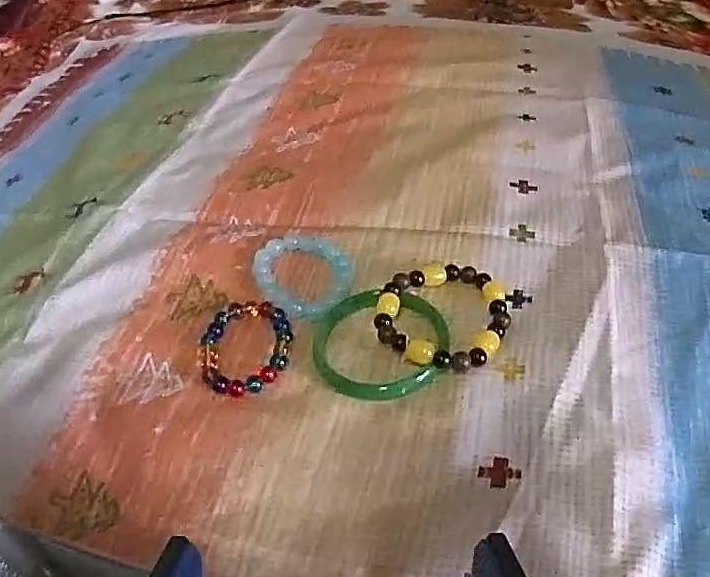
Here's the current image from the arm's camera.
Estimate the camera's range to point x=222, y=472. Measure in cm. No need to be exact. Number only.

27

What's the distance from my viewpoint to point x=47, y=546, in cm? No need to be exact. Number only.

18

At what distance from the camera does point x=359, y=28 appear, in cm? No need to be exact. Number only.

70

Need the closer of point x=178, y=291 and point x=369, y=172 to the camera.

point x=178, y=291

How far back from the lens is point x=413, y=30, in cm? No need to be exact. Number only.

68

